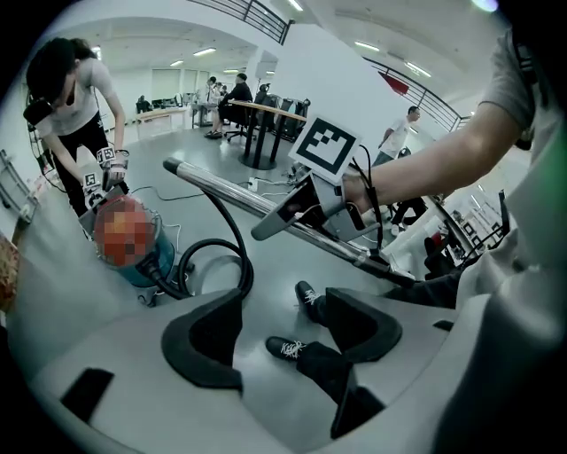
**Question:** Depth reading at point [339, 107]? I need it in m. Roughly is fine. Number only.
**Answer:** 2.74

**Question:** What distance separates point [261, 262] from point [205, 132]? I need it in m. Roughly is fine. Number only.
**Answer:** 3.23

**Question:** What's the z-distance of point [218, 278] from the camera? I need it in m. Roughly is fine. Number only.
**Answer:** 0.71

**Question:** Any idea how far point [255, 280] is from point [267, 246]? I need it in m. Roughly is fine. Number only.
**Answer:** 0.26

